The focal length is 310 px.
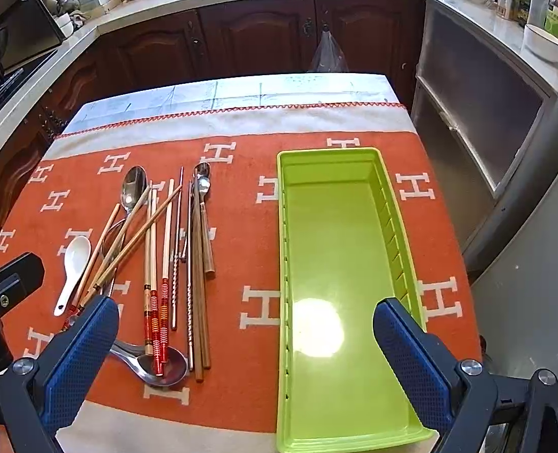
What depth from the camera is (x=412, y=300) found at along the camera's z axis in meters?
0.25

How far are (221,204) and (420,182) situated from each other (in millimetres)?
251

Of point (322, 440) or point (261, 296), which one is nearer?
point (322, 440)

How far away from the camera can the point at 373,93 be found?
0.50 metres

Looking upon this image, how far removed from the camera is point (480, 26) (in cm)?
52.7

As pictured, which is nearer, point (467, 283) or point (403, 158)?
point (467, 283)

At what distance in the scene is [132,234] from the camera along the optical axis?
35.0cm

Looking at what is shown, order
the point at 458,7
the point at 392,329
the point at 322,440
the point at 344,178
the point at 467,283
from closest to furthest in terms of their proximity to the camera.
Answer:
the point at 392,329 → the point at 322,440 → the point at 467,283 → the point at 344,178 → the point at 458,7

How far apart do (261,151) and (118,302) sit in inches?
10.49

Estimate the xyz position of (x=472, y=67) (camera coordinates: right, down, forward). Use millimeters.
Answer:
(565, -437, 683)

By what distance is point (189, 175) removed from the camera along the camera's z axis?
1.316 ft

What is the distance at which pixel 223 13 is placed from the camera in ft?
2.73

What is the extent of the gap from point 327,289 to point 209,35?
951 mm

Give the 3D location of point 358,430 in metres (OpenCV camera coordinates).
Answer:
(0.071, 0.168, 0.214)

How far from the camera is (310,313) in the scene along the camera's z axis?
282mm

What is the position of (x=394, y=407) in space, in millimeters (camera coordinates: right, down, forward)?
(102, 153, 222)

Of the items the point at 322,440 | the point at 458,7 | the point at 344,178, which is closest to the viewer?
the point at 322,440

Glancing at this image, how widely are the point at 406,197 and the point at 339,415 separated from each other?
0.25m

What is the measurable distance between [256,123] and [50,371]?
447 mm

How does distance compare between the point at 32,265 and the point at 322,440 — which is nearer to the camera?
the point at 32,265

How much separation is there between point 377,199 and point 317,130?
154 millimetres

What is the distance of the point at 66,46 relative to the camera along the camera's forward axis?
675 millimetres

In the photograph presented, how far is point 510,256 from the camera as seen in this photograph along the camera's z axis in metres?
0.69
